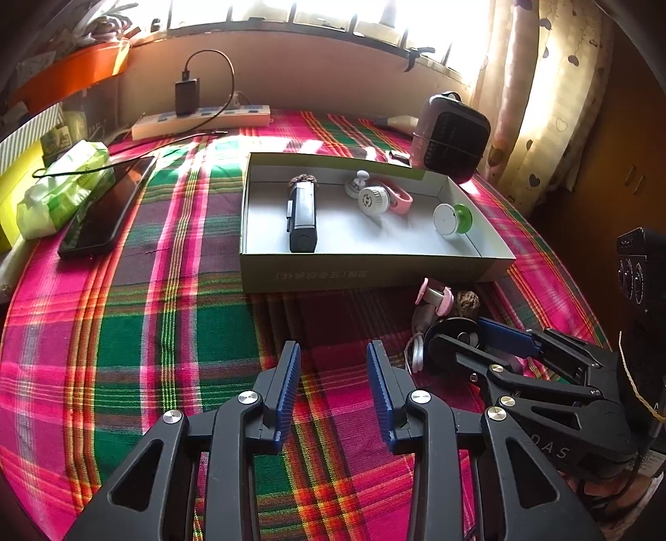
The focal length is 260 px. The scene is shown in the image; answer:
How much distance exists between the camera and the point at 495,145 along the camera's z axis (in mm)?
438

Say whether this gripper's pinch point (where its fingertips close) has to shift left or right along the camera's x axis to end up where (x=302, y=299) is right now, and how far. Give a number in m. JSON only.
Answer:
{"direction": "left", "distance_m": 0.020}

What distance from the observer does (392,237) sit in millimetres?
233

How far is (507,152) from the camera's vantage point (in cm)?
43.5

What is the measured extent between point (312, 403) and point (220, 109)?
1.555 ft

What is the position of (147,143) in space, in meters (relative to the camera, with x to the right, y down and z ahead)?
(-0.301, -0.226, 0.289)

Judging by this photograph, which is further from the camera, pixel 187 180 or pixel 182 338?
pixel 187 180

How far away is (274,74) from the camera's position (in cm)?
42.1

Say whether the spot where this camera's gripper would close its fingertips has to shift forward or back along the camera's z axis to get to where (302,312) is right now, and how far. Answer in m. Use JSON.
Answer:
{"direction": "forward", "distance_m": 0.034}

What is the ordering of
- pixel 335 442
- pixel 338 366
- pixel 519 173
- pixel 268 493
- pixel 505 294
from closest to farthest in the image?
pixel 268 493
pixel 335 442
pixel 338 366
pixel 505 294
pixel 519 173

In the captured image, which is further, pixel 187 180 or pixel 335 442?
pixel 187 180

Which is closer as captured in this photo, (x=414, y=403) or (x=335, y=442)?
(x=414, y=403)

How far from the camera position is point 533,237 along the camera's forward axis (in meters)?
0.345

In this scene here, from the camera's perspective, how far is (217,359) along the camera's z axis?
0.132 metres

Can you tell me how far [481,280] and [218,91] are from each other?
0.610 metres

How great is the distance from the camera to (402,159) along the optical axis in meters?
0.377

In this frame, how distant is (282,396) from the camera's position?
0.266ft

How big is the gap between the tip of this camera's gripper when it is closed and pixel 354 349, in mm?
29

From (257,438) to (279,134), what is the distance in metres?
0.410

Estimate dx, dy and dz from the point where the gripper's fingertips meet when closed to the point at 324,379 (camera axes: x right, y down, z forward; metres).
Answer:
(-0.005, 0.020, 0.008)

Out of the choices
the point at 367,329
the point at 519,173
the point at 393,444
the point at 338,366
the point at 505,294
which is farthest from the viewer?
the point at 519,173

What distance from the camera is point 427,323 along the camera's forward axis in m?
0.161

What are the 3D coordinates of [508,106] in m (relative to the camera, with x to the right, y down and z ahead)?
(0.384, -0.384, 0.359)

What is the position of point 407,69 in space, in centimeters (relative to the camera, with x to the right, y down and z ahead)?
(18.8, -53.6, 45.8)

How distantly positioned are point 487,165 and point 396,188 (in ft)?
1.319

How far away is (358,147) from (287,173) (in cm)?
19.2

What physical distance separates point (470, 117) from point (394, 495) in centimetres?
42.6
